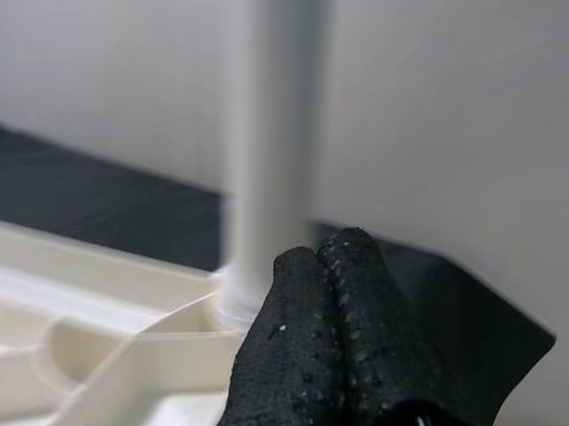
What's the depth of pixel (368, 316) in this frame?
64 millimeters
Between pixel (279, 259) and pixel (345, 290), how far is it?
22 millimeters
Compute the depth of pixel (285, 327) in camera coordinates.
64 millimeters
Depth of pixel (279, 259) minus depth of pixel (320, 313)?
24 millimeters
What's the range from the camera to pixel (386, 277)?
75 millimeters
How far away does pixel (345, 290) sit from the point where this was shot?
71 millimeters
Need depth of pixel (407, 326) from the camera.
63 millimeters
